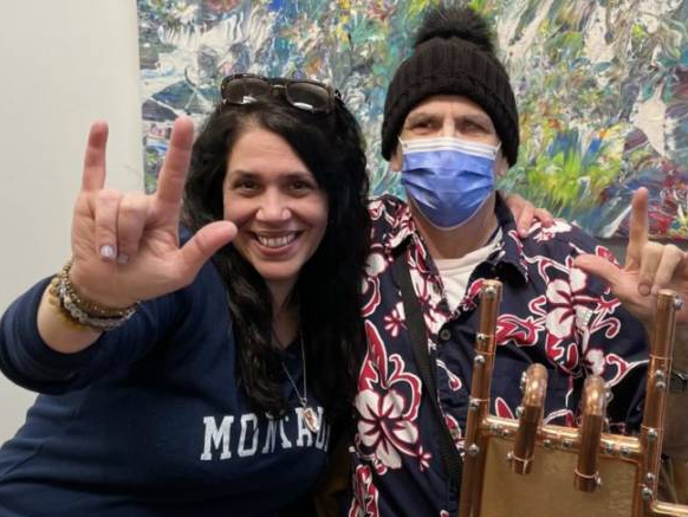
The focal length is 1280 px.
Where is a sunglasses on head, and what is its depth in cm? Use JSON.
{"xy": [278, 88], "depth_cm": 149.1}
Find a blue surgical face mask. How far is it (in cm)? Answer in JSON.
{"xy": [448, 178], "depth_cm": 151.2}
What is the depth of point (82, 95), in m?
2.148
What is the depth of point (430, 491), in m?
1.465
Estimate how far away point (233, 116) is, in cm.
148.7
